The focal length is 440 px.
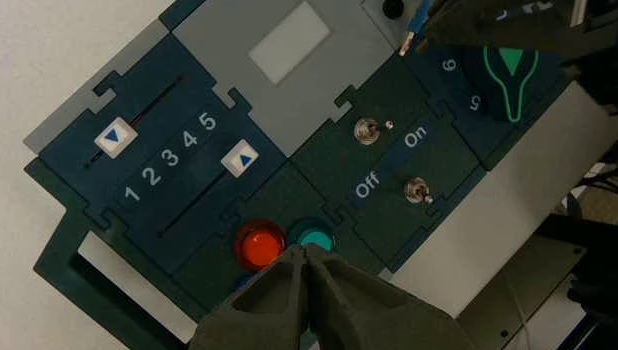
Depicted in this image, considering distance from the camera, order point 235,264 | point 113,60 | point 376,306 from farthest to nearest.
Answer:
point 235,264 → point 113,60 → point 376,306

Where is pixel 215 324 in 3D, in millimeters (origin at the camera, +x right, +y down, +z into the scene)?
(-18, 29, 81)

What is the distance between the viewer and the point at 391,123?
27.8 cm

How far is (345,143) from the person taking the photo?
0.281 metres

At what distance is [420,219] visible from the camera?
0.303 meters

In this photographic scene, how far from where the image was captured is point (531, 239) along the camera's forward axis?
689 millimetres

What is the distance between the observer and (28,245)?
30.2 centimetres

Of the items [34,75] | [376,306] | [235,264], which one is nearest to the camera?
[376,306]

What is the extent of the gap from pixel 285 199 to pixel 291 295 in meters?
0.175

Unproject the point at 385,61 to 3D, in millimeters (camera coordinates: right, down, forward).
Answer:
(49, -73, 286)

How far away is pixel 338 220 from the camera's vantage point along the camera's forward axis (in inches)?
11.16

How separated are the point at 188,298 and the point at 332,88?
15.7cm

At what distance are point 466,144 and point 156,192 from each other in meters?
0.211

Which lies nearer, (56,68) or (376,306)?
(376,306)

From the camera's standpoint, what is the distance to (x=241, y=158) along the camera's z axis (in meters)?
0.245

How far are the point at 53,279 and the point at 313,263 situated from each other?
7.30 inches

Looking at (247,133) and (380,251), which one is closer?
(247,133)

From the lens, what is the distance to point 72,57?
302 mm

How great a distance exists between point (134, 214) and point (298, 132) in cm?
10.9

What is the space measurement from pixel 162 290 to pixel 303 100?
14.3 cm

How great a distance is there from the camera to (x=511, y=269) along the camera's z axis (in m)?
0.668

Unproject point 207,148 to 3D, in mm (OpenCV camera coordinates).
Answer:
(-60, -16, 253)

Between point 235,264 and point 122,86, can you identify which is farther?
point 235,264
